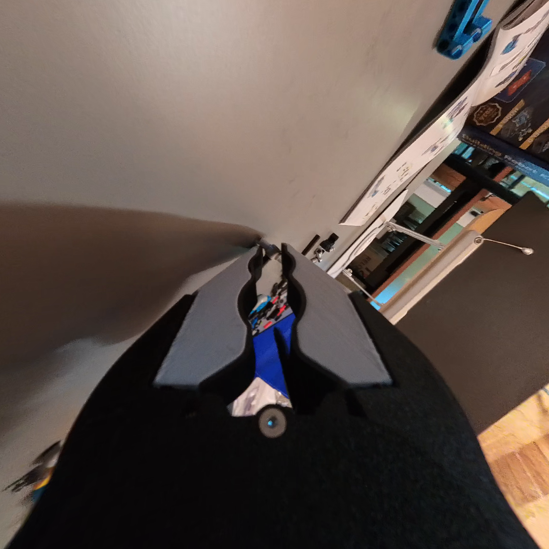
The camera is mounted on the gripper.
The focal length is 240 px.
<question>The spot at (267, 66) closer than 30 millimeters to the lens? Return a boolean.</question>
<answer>False</answer>
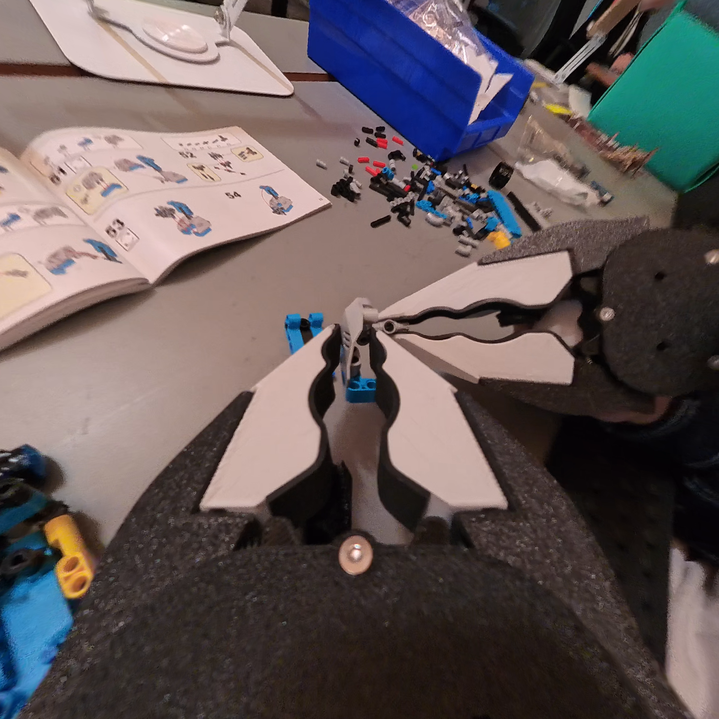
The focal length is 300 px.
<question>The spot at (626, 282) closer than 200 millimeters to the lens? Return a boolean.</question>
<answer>True</answer>
